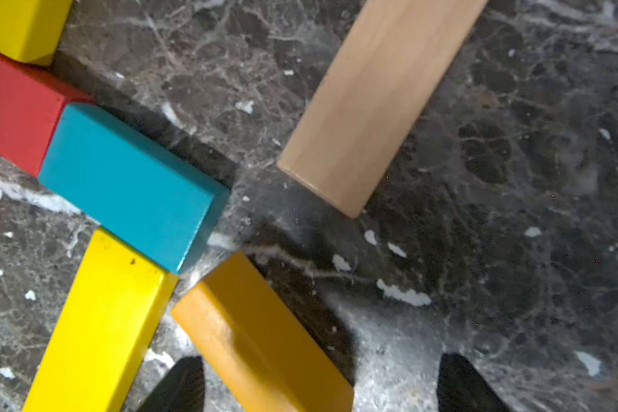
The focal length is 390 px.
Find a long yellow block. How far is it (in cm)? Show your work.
Pixel: (287, 384)
Opposite edges: (236, 398), (312, 339)
Span in pixels = √((312 − 236)² + (398 − 339)²) = 96 px
True span ≈ 2.9 cm
Distance from the camera = focal length × true span ÷ span in pixels = 390 × 2.9 ÷ 96 = 11.8 cm
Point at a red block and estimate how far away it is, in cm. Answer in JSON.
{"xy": [0, 99], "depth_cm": 13.7}
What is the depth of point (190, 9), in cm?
13.9
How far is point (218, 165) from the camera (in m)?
0.140
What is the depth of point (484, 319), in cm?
12.6
